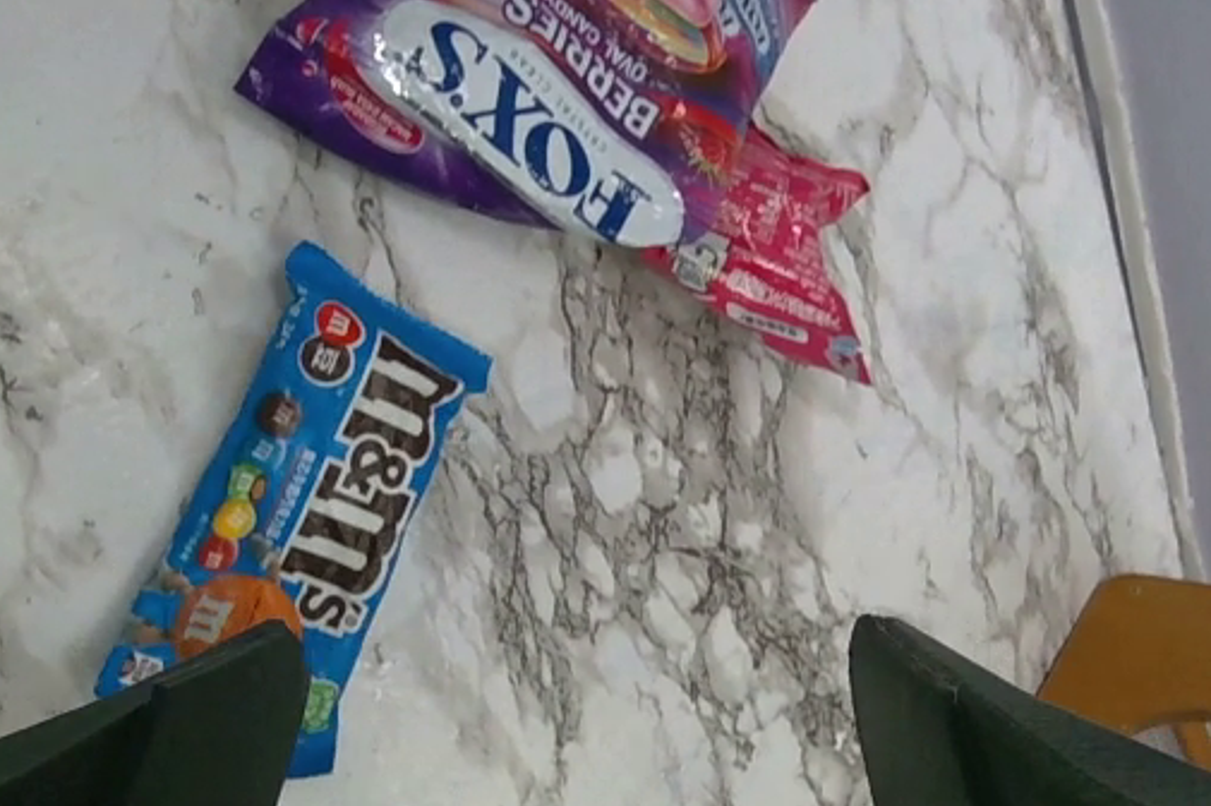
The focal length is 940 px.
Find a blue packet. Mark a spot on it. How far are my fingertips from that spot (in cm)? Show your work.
Where the fingertips would meet: at (574, 638), depth ≈ 14.9 cm
Blue packet: at (298, 524), depth ≈ 24.4 cm
Ahead = object depth - fingertip depth = 24.4 - 14.9 = 9.5 cm
Right of the fingertips ≈ -7.6 cm
Down from the fingertips ≈ -1.8 cm
Distance = sqrt(ahead^2 + right^2 + down^2) = sqrt(9.5^2 + (-7.6)^2 + (-1.8)^2) = 12.3 cm
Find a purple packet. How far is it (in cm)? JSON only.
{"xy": [538, 80], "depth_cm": 25.2}
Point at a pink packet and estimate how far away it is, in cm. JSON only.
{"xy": [770, 257], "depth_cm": 31.7}
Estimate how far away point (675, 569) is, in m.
0.34
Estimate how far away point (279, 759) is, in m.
0.14
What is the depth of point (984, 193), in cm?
43.1
